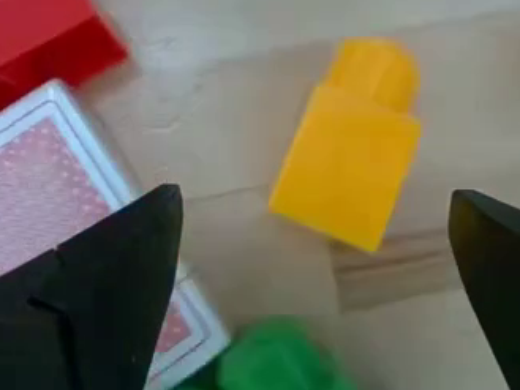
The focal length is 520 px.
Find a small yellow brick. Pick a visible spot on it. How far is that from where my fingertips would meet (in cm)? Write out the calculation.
Where the fingertips would meet: at (318, 207), depth ≈ 10.9 cm
Small yellow brick: at (348, 160), depth ≈ 13.4 cm
Forward = object depth − fingertip depth = 13.4 − 10.9 = 2.5 cm
Right of the fingertips ≈ 1.0 cm
Down from the fingertips ≈ -0.8 cm
Total distance = √(forward² + right² + down²) = √(2.5² + 1.0² + (-0.8)²) = 2.8 cm
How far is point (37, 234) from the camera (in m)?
0.141
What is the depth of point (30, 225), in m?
0.141
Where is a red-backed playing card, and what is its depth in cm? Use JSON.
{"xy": [2, 213], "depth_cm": 14.1}
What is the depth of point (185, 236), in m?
0.160
